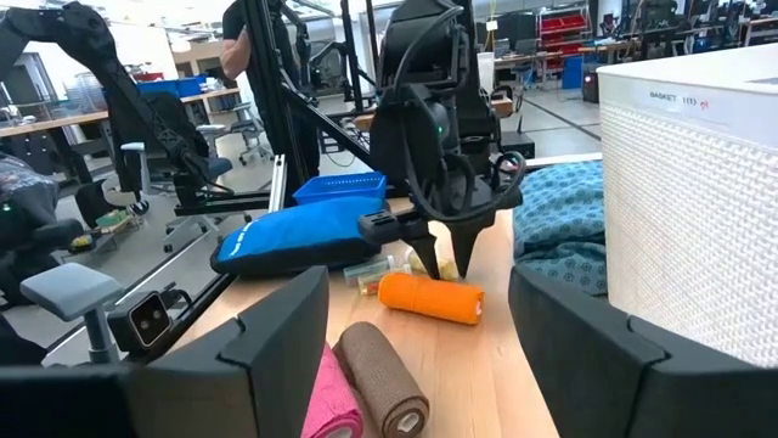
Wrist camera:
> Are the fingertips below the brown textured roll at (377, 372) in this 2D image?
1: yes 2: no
2
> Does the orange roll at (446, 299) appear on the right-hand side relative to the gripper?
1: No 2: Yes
2
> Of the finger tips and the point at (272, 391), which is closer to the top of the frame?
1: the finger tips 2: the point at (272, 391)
1
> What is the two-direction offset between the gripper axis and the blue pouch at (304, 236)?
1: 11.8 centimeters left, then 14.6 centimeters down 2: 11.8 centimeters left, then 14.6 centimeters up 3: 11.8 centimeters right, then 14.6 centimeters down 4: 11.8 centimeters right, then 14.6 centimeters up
1
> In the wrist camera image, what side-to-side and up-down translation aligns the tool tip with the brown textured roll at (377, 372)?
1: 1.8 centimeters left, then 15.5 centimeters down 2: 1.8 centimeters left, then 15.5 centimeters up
1
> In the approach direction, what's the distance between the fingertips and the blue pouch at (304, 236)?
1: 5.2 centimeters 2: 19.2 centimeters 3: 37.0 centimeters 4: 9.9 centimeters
3
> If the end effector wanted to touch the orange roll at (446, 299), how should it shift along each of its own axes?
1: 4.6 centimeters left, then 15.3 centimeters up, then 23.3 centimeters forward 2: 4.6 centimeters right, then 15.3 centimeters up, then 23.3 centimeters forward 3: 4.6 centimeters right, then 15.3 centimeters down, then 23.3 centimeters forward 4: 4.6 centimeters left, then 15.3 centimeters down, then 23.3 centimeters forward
3
